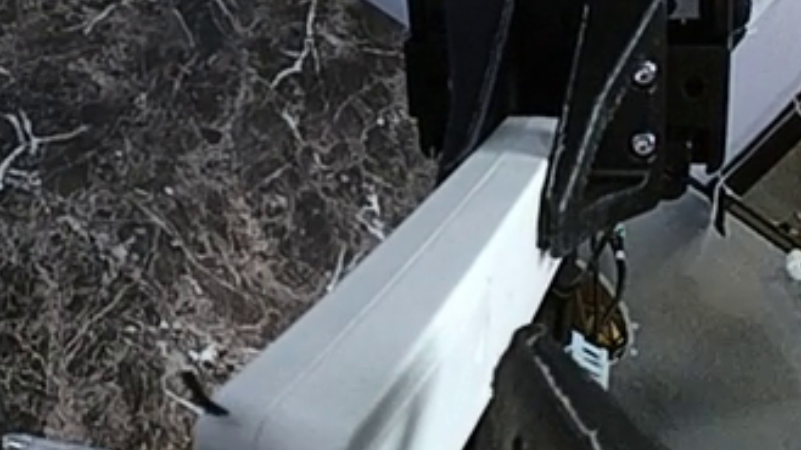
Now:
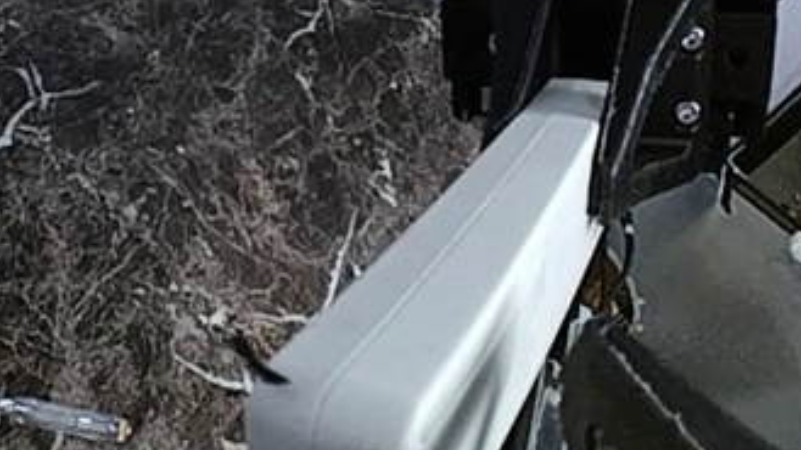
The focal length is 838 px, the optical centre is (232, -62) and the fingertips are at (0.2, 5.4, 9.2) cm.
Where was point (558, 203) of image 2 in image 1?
[502, 239]
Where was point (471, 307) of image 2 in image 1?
[405, 340]
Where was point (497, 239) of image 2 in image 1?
[438, 275]
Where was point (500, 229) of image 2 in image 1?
[442, 266]
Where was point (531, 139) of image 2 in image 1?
[481, 178]
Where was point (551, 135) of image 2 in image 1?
[501, 173]
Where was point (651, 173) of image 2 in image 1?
[607, 205]
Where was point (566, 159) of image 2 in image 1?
[512, 196]
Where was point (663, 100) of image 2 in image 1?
[616, 134]
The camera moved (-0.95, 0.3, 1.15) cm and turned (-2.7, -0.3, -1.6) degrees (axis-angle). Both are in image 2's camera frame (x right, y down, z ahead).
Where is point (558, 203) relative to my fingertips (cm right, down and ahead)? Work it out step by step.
Match in image 1: (502, 239)
Lens distortion: too large to triangulate
Depth: about 12.5 cm
Right of the camera: about 5.3 cm
Down from the camera: about 4.3 cm
From the fingertips = (right, down, depth) - fingertips = (5.3, 4.3, 12.5) - (0.2, 5.4, 9.2) = (5.1, -1.1, 3.3) cm
Is that point where the fingertips would close? no
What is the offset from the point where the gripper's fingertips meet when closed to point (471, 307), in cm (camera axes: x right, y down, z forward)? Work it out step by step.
Match in image 1: (405, 340)
Lens distortion: too large to triangulate
Depth: about 9.1 cm
Right of the camera: about 2.8 cm
Down from the camera: about 4.4 cm
From the fingertips = (right, down, depth) - fingertips = (2.8, 4.4, 9.1) - (0.2, 5.4, 9.2) = (2.6, -1.0, -0.1) cm
Is that point where the fingertips would close? maybe
